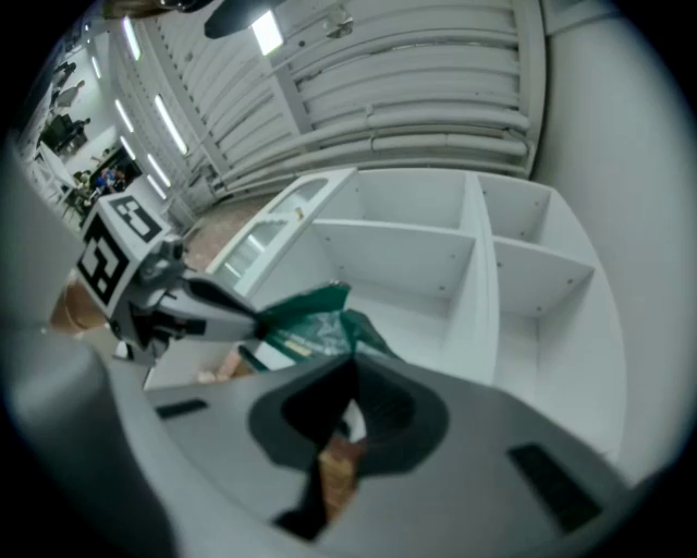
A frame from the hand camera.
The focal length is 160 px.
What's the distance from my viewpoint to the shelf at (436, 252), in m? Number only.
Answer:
0.319
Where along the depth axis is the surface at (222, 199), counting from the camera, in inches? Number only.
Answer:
103.9
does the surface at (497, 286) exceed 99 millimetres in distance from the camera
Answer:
yes
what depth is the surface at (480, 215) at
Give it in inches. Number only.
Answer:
11.1
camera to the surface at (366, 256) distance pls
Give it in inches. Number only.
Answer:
17.2
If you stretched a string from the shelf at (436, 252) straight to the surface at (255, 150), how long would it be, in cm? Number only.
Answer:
262.7
